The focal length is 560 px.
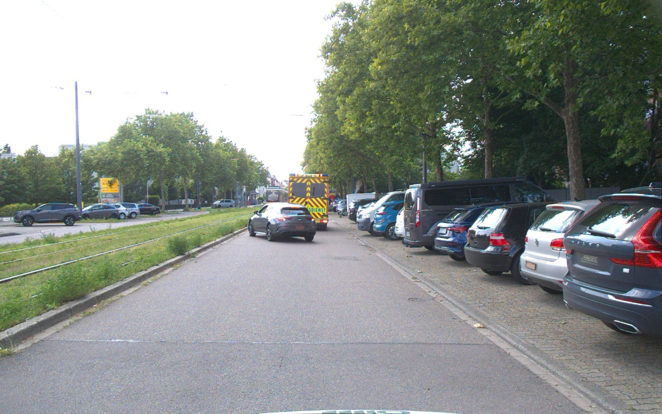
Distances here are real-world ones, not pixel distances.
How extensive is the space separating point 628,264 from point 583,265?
2.65ft

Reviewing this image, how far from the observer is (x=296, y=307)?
821 centimetres

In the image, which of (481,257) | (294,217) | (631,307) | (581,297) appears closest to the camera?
(631,307)

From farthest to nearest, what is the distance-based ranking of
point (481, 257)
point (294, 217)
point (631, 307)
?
point (294, 217) > point (481, 257) > point (631, 307)

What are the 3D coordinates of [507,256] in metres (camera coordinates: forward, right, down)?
(10.17, 3.12, 0.91)

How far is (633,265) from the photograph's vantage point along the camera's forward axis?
514cm

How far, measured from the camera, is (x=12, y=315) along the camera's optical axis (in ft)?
21.6

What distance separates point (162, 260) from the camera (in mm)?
12743

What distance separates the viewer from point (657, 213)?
5.10 meters

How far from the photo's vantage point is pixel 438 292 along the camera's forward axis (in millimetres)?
9845

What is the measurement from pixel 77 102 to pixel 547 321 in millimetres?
47640

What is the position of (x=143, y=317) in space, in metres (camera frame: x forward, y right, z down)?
(7.32, -2.53, 1.43)

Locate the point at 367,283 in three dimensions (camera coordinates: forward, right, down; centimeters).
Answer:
(1074, 60, 147)

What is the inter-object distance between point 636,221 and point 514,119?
1280 inches

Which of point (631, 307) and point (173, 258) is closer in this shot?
point (631, 307)

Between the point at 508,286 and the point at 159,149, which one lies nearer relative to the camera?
the point at 508,286

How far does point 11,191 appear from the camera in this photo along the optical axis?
151 feet

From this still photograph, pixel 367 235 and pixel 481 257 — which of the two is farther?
pixel 367 235

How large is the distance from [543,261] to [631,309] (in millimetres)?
3132

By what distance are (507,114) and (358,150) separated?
110ft

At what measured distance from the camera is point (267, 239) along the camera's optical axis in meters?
22.2

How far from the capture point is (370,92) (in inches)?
797

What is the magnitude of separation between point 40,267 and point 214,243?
261 inches
